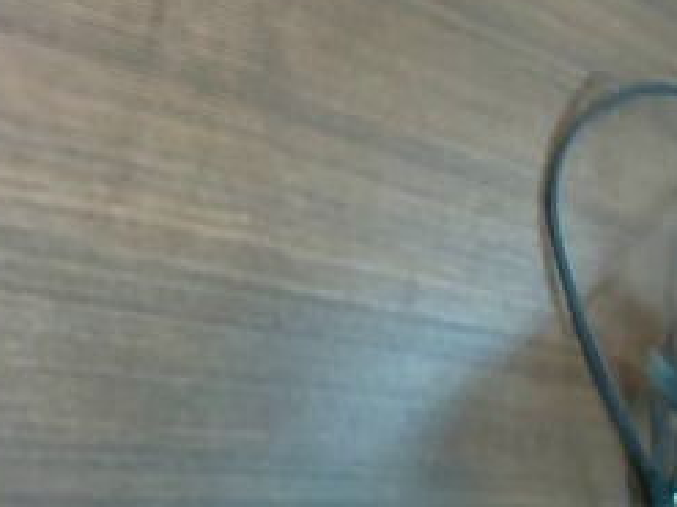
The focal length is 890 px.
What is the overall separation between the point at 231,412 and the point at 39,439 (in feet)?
0.179

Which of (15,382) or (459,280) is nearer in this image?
(15,382)

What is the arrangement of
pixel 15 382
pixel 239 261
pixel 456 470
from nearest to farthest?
pixel 15 382 → pixel 239 261 → pixel 456 470

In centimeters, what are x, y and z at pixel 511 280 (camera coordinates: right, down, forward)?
(6.6, 1.0, 33.3)

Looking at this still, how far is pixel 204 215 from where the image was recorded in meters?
0.271

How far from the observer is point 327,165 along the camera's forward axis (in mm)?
293

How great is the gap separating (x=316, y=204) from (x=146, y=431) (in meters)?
0.087

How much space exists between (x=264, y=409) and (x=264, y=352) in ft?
0.058

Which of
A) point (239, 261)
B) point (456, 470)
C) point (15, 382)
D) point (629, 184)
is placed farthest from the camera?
point (629, 184)

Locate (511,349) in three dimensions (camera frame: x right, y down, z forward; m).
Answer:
(0.066, 0.036, 0.332)

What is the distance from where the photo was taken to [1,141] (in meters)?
0.243

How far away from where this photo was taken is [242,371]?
0.905 ft

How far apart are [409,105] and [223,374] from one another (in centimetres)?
11.2

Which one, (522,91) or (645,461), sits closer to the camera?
(522,91)

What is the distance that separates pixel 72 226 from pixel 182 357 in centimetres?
4.8

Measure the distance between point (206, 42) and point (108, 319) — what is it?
86mm

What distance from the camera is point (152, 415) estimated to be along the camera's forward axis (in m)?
0.262

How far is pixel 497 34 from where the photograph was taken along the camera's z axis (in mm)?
332

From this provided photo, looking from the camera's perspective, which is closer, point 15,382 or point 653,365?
point 15,382

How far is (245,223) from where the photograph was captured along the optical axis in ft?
0.910

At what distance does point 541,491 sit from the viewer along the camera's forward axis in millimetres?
339

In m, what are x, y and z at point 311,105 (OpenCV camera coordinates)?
(-0.008, -0.048, 0.290)

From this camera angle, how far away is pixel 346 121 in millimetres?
297
